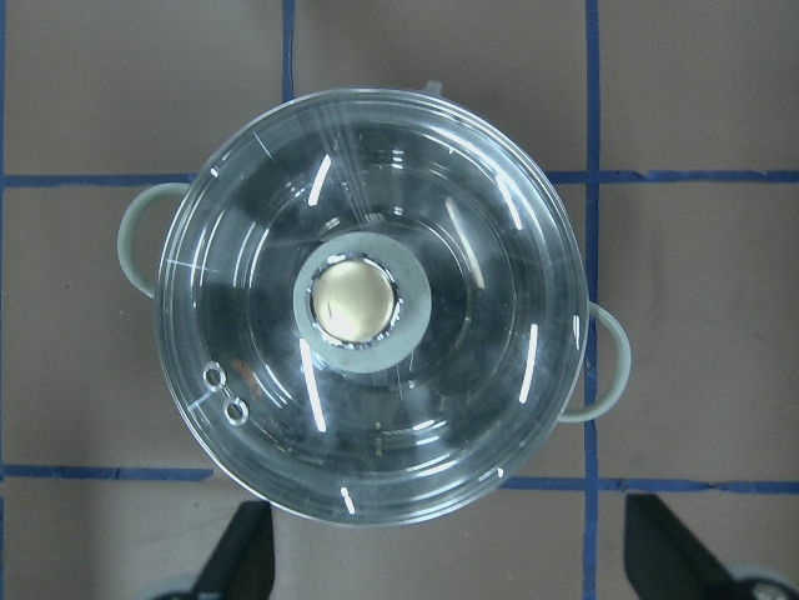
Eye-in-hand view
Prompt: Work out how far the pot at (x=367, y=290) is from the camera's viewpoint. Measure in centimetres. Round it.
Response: About 26 cm.

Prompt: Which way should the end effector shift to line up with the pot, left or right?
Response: Left.

